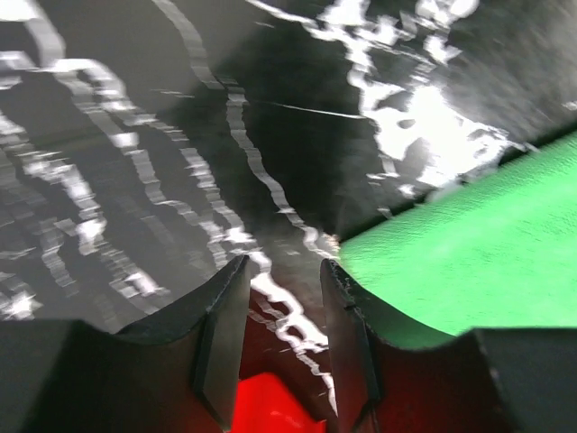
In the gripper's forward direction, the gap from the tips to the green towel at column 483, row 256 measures 7 millimetres.
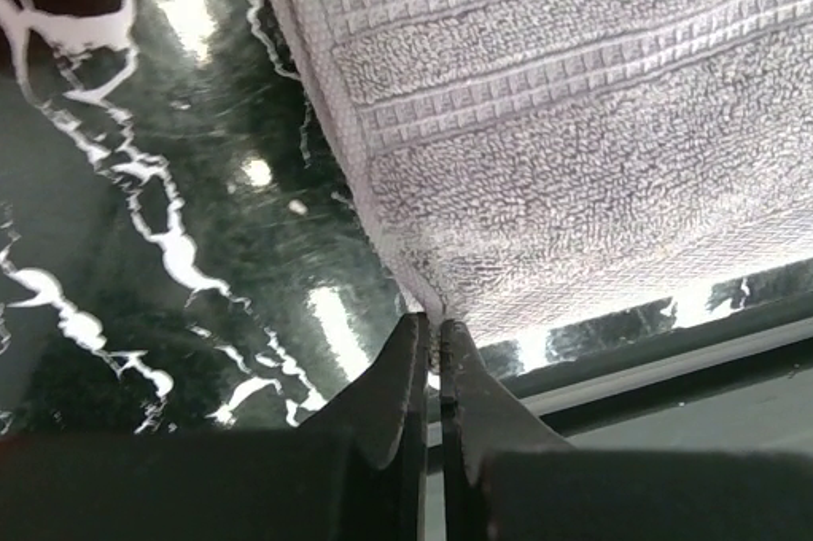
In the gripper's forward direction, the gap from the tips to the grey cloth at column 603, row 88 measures 33 millimetres.
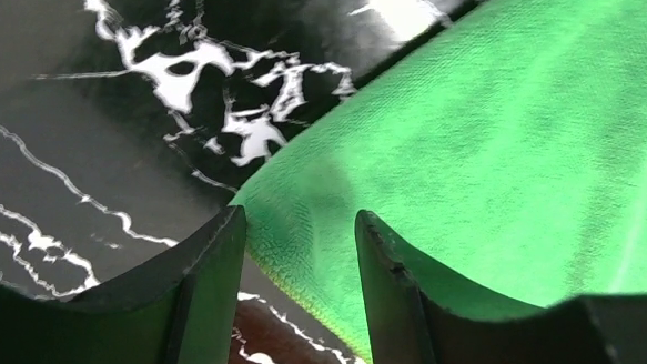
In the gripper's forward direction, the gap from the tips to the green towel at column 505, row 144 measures 20 millimetres.
